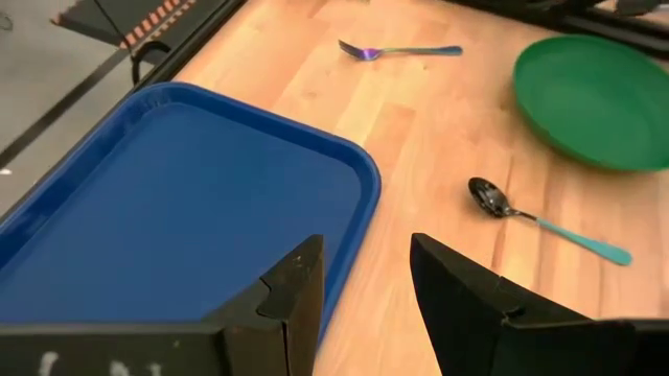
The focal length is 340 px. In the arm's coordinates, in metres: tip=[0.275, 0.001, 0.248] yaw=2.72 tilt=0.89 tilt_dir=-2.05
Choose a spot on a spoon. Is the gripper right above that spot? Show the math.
Spoon: at (488, 196)
Spot straight below the gripper: (328, 345)
Error right in the image ≈ 0.187 m
Error up in the image ≈ 0.160 m
Image right, in the arm's axes = (cos(yaw), sin(yaw)) = (cos(2.72), sin(2.72)) = (-0.912, 0.409)
Image up, in the arm's axes = (-sin(yaw), cos(yaw)) = (-0.409, -0.912)
Move = error right * image right + error up * image up = 0.187 * (-0.912, 0.409) + 0.160 * (-0.409, -0.912) = (-0.236, -0.069) m
Goal = tip + move = (0.275, 0.001) + (-0.236, -0.069) = (0.039, -0.068) m
Length of the move = sqrt((-0.236)^2 + (-0.069)^2) = 0.246 m
Lined up (within 0.02 m)? 0.246 >= 0.02, so no
